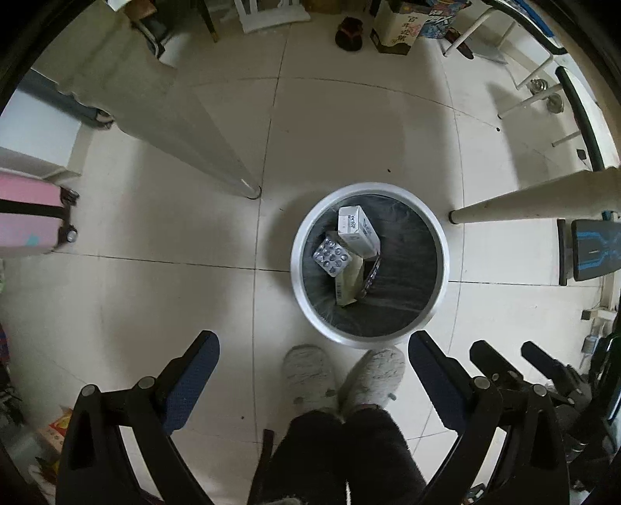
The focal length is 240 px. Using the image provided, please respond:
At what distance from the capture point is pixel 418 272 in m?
0.387

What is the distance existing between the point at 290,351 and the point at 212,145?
20.19 inches

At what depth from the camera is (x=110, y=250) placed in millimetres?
554

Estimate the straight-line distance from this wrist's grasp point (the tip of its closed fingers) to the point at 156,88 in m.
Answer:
0.206

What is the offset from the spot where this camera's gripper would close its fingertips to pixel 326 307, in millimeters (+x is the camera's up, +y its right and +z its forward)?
(-41, 28, 277)

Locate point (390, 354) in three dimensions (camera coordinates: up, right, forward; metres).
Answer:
(-0.243, 0.212, 0.574)

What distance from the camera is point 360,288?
0.500 m

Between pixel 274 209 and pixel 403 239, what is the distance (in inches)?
12.44

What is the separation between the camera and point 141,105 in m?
0.114

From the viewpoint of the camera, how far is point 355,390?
540 millimetres

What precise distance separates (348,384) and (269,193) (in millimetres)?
547

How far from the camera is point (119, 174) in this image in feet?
1.778

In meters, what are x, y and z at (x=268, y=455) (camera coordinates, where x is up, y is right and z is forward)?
(-0.605, -0.134, 0.560)

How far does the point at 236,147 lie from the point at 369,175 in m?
0.365

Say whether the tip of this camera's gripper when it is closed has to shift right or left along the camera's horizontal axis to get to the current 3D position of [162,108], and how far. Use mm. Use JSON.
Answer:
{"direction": "left", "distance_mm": 122}

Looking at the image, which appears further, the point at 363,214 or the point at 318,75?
the point at 318,75

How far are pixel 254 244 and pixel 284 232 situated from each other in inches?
3.14

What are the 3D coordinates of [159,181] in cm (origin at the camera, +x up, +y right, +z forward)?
(23.5, -43.5, 55.0)

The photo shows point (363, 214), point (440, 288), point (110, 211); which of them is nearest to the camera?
point (440, 288)

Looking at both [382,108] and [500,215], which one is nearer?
[500,215]

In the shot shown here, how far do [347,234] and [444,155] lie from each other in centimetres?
47.3

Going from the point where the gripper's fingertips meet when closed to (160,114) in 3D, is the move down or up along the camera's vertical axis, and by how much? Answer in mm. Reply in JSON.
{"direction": "up", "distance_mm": 159}

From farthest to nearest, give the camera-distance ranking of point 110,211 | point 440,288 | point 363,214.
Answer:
1. point 110,211
2. point 363,214
3. point 440,288

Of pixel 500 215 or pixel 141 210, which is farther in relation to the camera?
pixel 141 210

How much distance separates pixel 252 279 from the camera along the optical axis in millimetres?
578

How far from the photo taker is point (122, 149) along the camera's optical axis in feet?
1.761

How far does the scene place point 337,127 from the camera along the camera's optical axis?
56.6cm
